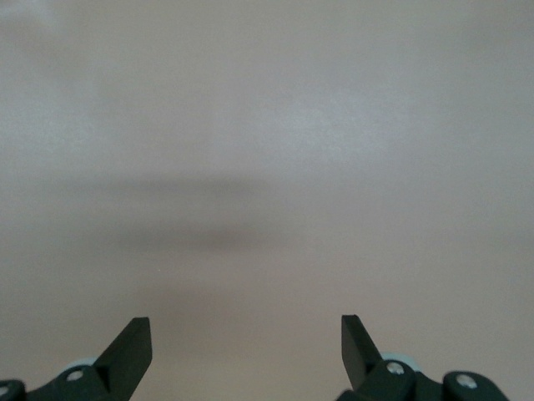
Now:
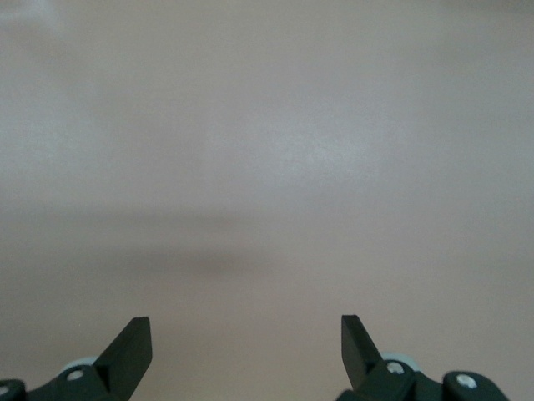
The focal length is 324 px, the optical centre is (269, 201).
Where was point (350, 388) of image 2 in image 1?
on the gripper
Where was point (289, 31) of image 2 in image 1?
[301, 17]
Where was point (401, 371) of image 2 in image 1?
on the gripper
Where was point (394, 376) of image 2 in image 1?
on the gripper
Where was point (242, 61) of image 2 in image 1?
[250, 53]
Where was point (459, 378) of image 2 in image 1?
on the gripper
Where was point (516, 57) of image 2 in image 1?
out of view
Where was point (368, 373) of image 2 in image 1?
on the gripper
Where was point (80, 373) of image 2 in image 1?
on the gripper
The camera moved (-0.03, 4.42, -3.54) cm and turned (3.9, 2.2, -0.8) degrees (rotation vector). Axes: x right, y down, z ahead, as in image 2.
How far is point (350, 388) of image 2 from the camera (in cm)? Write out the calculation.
In image 1: it moves with the camera, so can't triangulate
Depth by eye ≈ 65.0 cm
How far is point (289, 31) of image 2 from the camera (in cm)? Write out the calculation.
In image 1: (301, 17)
Lens distortion: small
Without the rotation = (301, 17) rotated by (-3.9, -2.2, 0.8) degrees = (290, 46)
Shift in y = 46 - 31 = 15 px
Pixels from centre = 46 - 201 = -155 px
Depth = (focal length × move down - pixels from centre × move ahead) / shift = (324 × 4.42 - (-155) × (-3.54)) / 15 = (1432.08 - 548.7) / 15 = 883.38 / 15 = 58.9 cm
